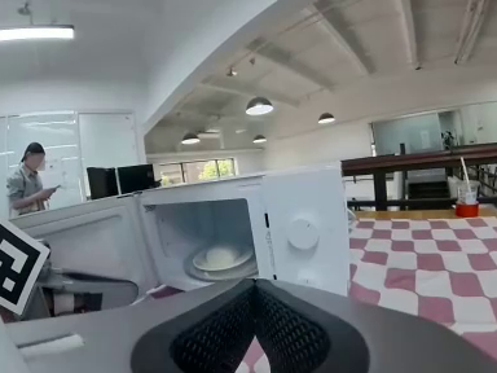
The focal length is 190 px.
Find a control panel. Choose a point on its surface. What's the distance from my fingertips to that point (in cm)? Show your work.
Where the fingertips would meet: at (245, 271), depth: about 10.7 cm
Control panel: at (302, 227), depth: about 21.7 cm
Forward = object depth - fingertip depth = 21.7 - 10.7 = 11.0 cm
Right of the fingertips: about 5.8 cm
Down from the fingertips: about 0.2 cm
Distance = sqrt(forward^2 + right^2 + down^2) = sqrt(11.0^2 + 5.8^2 + 0.2^2) = 12.4 cm
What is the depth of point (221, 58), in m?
1.590
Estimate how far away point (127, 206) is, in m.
0.379
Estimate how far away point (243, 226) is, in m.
0.598
